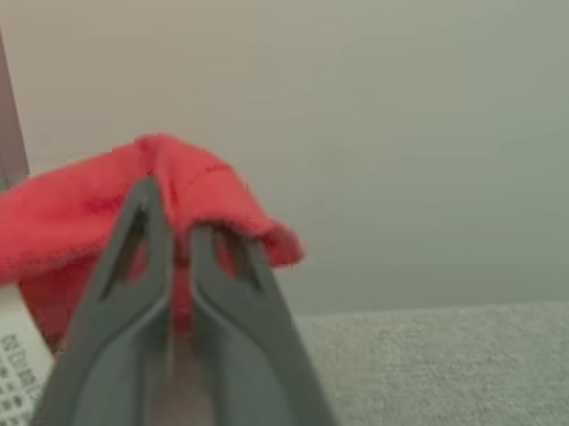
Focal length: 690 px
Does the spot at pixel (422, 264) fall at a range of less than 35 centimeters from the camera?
no
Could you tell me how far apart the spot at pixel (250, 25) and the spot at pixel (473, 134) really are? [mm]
~167 millimeters
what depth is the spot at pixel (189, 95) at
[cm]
~43.3 centimeters
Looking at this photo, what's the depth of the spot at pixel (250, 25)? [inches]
~16.1 inches
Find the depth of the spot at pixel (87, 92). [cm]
~42.3 centimeters
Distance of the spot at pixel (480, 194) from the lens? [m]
~0.507 meters
